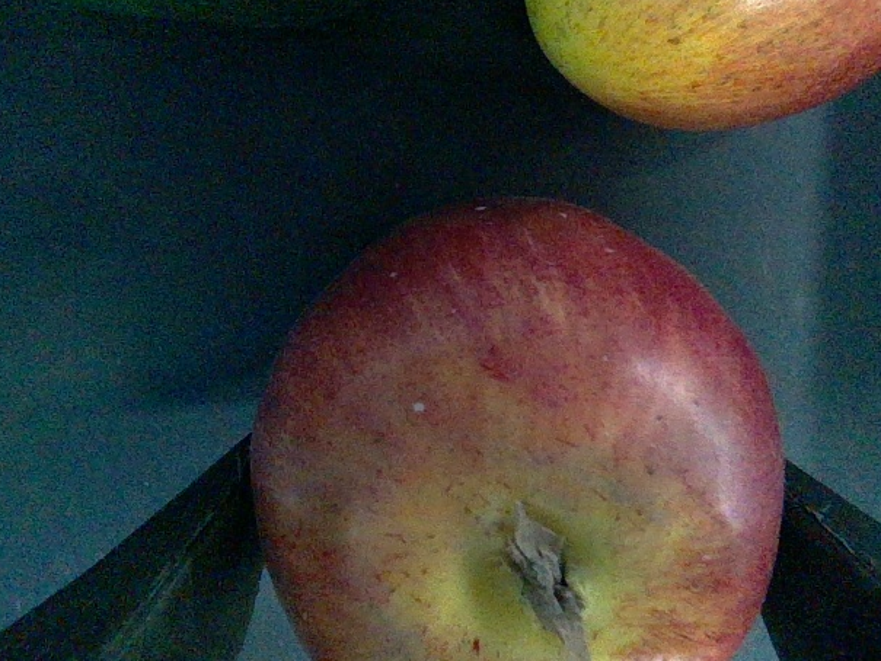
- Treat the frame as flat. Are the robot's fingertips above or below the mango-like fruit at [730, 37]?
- below
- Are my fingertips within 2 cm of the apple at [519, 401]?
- no
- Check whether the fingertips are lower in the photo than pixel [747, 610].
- no
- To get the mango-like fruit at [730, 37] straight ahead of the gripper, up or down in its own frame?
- up
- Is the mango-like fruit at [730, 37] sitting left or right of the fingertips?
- right
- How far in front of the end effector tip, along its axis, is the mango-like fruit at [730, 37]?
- approximately 0.011 m
